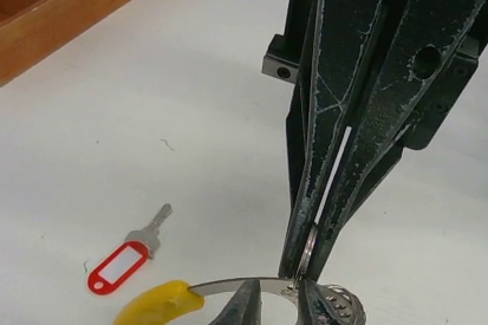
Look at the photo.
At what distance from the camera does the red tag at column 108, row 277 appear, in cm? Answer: 31.9 centimeters.
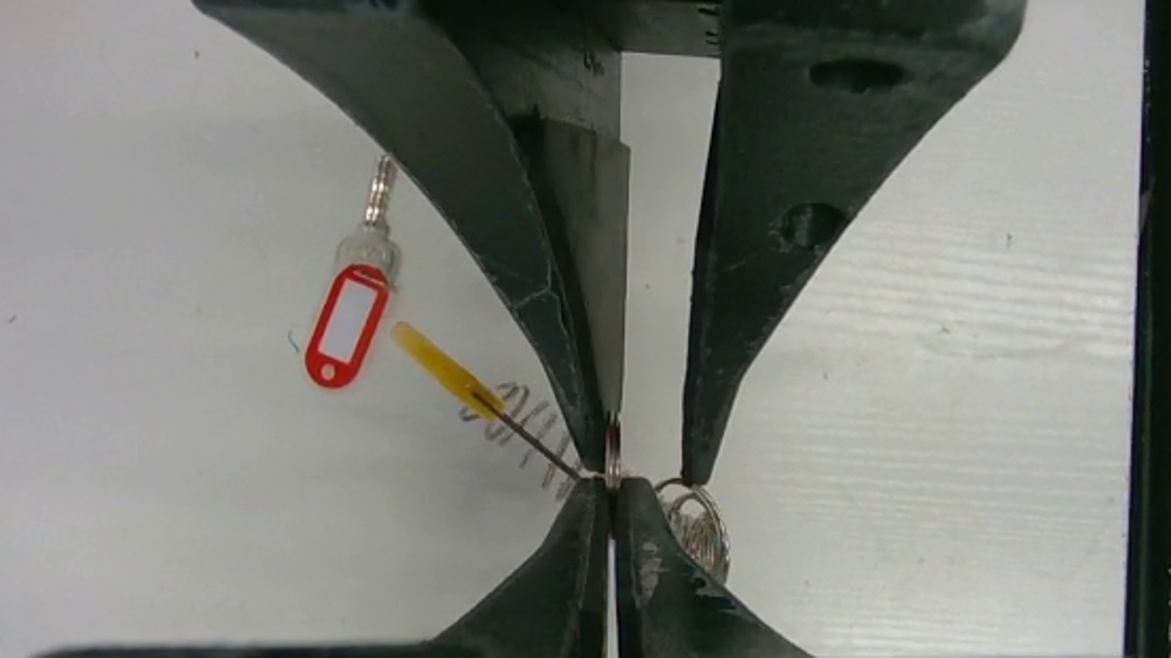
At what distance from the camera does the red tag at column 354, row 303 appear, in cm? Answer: 31.2 centimeters.
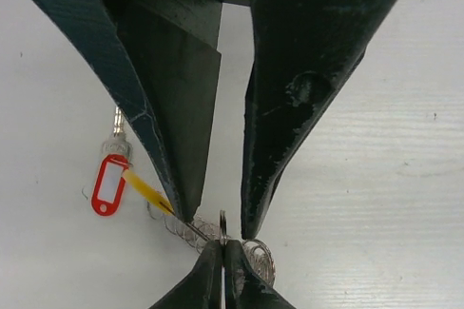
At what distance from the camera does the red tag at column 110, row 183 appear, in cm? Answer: 28.6 centimeters.
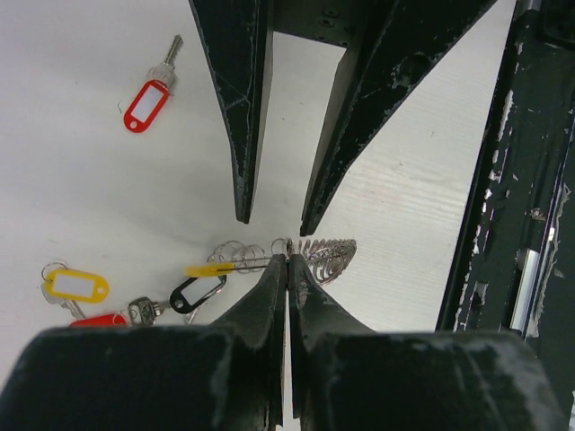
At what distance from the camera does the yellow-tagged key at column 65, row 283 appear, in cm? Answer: 27.7 centimeters.
